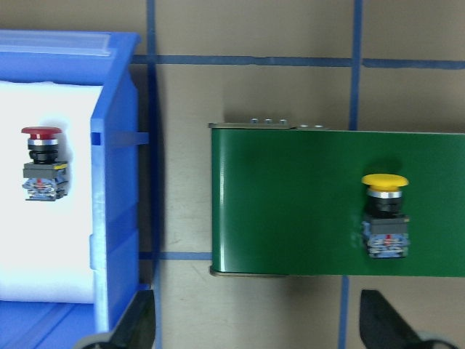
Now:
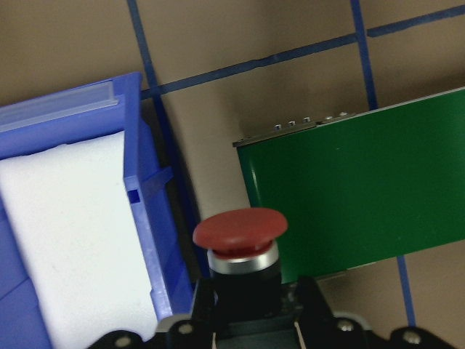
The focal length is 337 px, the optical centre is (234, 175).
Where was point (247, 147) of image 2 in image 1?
[220, 130]
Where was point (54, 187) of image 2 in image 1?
[29, 121]
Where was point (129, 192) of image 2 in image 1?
[93, 133]
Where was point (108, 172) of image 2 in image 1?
[84, 121]
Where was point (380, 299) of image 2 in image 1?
[312, 316]
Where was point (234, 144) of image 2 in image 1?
[210, 124]
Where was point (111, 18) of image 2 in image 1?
out of view
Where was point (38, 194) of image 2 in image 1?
[11, 123]
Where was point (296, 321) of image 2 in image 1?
moved
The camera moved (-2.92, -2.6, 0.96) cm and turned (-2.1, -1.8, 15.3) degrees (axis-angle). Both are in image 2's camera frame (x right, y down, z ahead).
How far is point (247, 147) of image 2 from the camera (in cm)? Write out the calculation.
Same point in image 1: (220, 130)
Lens distortion: small
With the camera's turn undone = (220, 130) rotated by (2.1, 1.8, -15.3) degrees = (217, 121)
Parallax in x = 217 - 247 = -30 px
Pixels from centre = 217 - 234 = -17 px
Depth = (focal length * move right - pixels from centre * move ahead) / parallax = (337 * (-2.92) - (-17) * 0.96) / (-30) = (-984.04 - (-16.32)) / (-30) = -967.72 / (-30) = 32.3 cm
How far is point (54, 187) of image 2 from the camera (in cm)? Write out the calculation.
Same point in image 1: (29, 121)
Lens distortion: small
With the camera's turn undone = (29, 121) rotated by (2.1, 1.8, -15.3) degrees = (34, 163)
Parallax in y = 163 - 187 = -24 px
Pixels from centre = 163 - 175 = -12 px
Depth = (focal length * move down - pixels from centre * move ahead) / parallax = (337 * (-2.6) - (-12) * 0.96) / (-24) = (-876.2 - (-11.52)) / (-24) = -864.68 / (-24) = 36.0 cm
